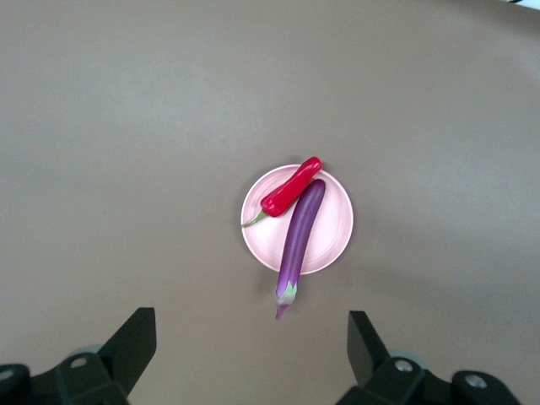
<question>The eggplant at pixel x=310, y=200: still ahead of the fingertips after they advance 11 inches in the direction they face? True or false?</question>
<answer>True</answer>
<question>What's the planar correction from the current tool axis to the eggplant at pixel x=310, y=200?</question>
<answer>Right: 0.073 meters / up: 0.037 meters</answer>
